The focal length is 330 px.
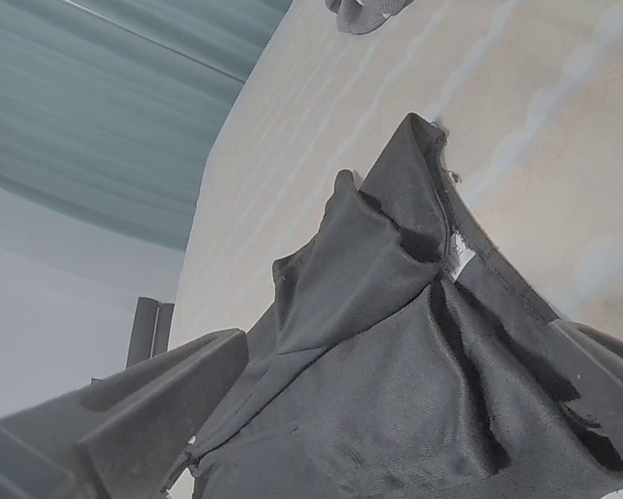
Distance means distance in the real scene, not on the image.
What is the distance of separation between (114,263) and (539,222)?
2.816 m

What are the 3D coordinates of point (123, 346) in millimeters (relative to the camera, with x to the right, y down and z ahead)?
(-1313, 712, 2270)

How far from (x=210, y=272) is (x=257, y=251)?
29.5 centimetres

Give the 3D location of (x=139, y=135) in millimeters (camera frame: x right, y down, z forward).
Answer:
(-1040, -611, 1829)

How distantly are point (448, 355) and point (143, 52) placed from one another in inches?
72.67

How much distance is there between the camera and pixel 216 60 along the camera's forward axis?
1.477 metres

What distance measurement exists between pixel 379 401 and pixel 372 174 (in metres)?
0.154

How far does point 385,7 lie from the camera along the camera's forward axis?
0.283 meters

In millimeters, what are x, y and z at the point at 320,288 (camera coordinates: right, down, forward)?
(7, 32, 283)

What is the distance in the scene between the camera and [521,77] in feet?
0.465

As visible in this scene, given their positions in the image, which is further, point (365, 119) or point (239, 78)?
point (239, 78)

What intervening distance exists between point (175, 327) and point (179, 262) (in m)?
1.778

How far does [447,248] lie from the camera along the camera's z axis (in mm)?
169

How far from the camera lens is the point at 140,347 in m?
2.254

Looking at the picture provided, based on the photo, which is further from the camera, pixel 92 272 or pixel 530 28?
pixel 92 272

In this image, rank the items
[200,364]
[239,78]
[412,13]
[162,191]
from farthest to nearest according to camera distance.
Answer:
[162,191]
[239,78]
[412,13]
[200,364]

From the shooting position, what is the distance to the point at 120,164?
2.004m

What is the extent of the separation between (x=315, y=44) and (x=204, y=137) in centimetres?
153.0

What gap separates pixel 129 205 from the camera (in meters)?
2.317

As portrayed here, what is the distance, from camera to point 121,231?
2538 millimetres

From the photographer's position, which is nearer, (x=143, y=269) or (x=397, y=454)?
(x=397, y=454)

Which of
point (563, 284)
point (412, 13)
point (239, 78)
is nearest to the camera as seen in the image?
point (563, 284)

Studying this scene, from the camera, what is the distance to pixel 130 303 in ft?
7.867
